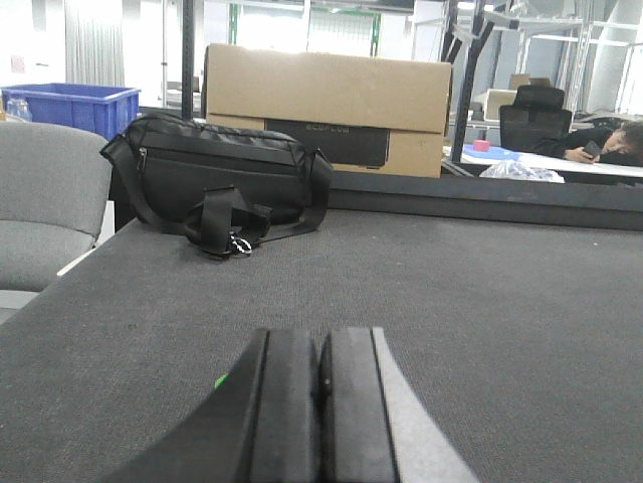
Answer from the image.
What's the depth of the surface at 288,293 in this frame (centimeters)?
About 55.6 centimeters.
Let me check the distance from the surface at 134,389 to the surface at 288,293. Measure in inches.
8.4 inches
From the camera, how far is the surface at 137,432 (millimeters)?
I'd say 338 millimeters.
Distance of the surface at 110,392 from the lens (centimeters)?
37.6 centimeters.
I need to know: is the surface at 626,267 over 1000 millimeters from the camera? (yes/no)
No
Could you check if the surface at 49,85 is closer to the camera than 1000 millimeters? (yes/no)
No
